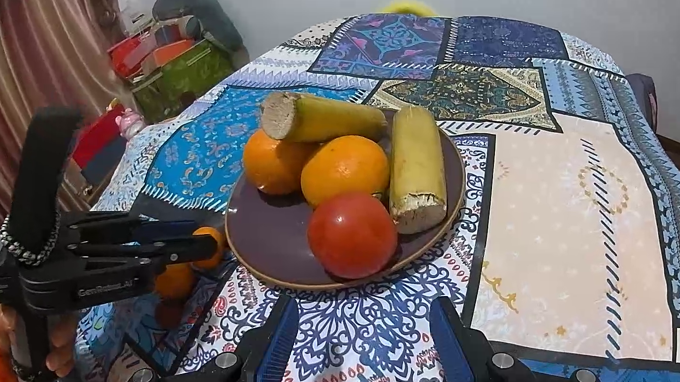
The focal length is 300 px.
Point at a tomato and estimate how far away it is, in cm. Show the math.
Location: (353, 234)
Edges: (332, 196), (372, 275)
Apparent size = √((372 - 332)² + (275 - 196)²) = 89 px
Actual size ≈ 4.9 cm
Distance from the camera = focal length · actual size / apparent size = 300 · 4.9 / 89 = 16.5 cm
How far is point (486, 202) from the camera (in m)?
0.21
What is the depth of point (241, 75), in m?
0.45
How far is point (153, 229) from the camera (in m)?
0.19
